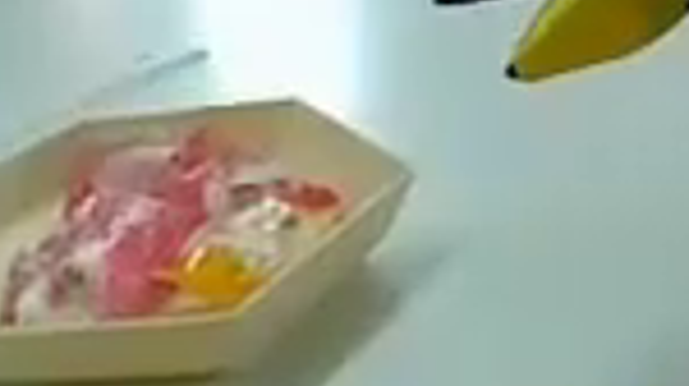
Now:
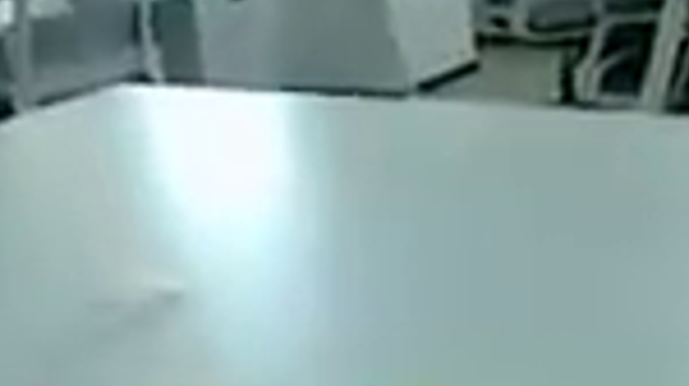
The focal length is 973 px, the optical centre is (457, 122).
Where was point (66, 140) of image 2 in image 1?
out of view
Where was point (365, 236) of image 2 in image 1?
[365, 12]
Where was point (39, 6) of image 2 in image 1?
out of view
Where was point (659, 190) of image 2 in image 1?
out of view
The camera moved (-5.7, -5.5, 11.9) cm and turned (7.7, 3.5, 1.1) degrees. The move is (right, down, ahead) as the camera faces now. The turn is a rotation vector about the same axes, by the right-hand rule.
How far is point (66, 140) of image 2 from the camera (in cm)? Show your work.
Match in image 1: out of view, so can't triangulate
Depth ~ 96.5 cm
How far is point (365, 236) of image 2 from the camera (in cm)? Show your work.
Match in image 1: (365, 12)
Lens distortion: small
With the camera's turn undone = (365, 12) rotated by (-7.7, -3.5, -1.1) degrees = (304, 145)
Disparity in y = 145 - 236 = -91 px
Pixels from centre = 145 - 122 = 23 px
Depth = (focal length * move down - pixels from centre * move ahead) / disparity = (973 * (-5.5) - 23 * 11.9) / (-91) = (-5351.5 - 273.7) / (-91) = -5625.2 / (-91) = 61.8 cm
